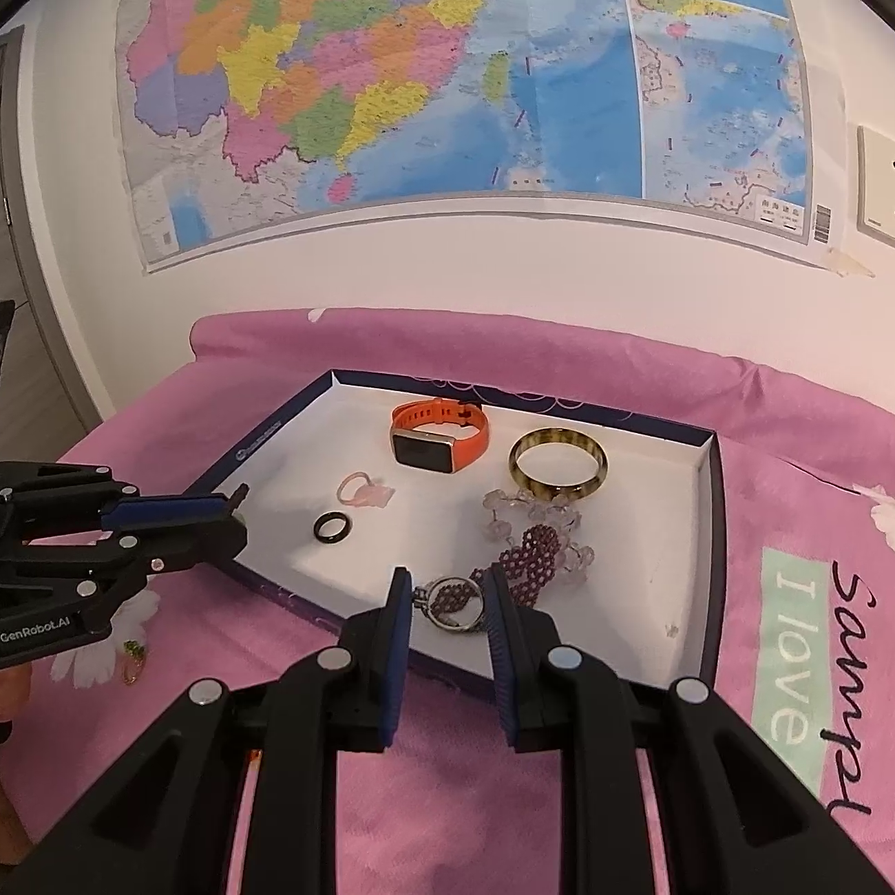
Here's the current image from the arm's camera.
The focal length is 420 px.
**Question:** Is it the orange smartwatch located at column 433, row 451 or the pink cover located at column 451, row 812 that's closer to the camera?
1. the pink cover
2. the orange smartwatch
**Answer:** 1

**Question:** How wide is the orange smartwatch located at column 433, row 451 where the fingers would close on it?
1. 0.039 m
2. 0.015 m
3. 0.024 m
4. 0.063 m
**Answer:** 4

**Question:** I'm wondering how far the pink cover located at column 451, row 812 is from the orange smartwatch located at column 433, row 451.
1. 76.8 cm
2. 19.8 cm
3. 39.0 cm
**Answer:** 2

